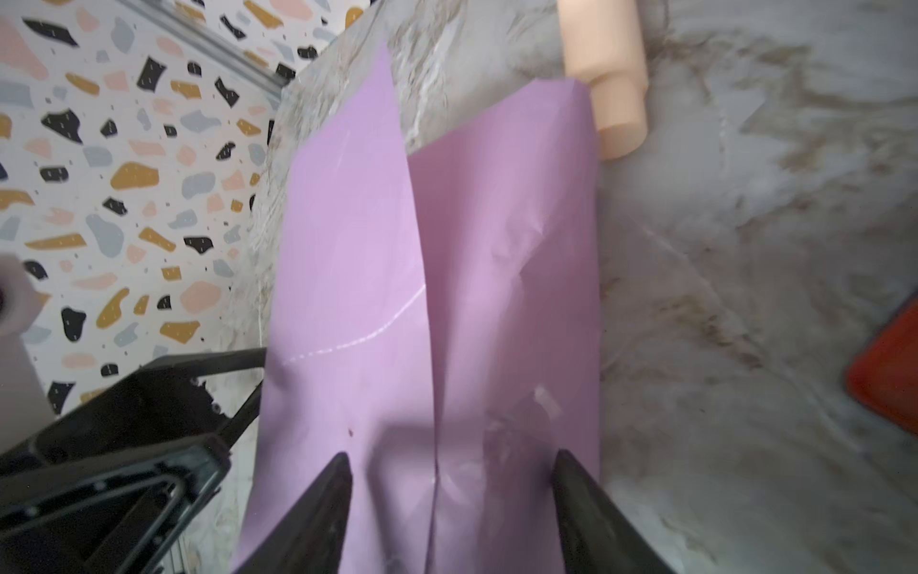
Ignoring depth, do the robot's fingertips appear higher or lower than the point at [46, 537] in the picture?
Higher.

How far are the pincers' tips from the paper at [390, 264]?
0.059 meters.

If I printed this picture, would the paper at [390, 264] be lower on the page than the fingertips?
No.

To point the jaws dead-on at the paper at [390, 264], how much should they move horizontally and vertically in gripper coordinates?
0.017 meters left, 0.049 meters up.

